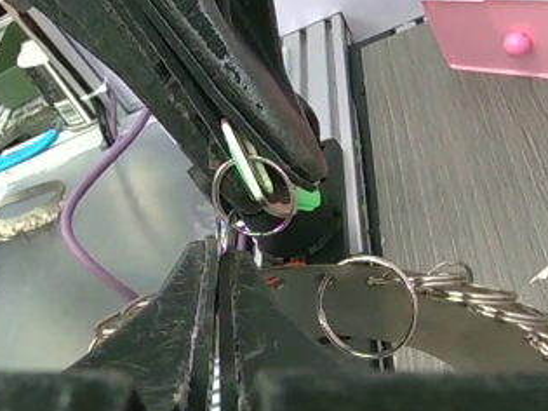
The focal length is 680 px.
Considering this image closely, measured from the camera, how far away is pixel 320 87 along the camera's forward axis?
2.181 feet

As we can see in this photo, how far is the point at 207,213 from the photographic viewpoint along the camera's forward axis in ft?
2.05

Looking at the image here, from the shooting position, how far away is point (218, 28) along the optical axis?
0.13 metres

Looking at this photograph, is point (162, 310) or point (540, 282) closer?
point (162, 310)

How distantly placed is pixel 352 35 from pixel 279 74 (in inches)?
24.85

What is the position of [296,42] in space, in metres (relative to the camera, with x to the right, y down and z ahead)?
(0.024, -0.179, 0.747)

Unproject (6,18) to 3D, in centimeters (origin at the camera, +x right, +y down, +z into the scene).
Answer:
(-53.8, -37.6, 132.1)

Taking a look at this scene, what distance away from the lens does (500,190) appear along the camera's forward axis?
1.595ft

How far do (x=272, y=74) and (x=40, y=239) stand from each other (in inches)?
25.02

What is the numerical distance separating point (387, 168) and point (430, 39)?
6.33 inches

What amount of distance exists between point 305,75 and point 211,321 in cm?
61.6

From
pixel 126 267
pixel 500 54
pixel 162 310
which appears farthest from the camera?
pixel 126 267

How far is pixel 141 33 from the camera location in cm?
13.2

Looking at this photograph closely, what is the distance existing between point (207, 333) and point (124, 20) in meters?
0.07

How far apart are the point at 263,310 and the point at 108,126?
73.4 centimetres

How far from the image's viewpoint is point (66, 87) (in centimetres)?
81.6

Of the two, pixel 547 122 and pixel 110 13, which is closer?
pixel 110 13

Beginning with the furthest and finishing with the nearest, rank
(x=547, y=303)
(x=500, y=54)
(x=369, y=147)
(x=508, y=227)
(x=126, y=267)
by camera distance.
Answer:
(x=126, y=267) > (x=369, y=147) > (x=500, y=54) > (x=508, y=227) > (x=547, y=303)

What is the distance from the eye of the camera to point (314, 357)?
8.5 cm

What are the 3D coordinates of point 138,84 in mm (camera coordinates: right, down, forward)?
(-28, -25, 137)

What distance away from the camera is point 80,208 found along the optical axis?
73.9cm

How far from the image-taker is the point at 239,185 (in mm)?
146
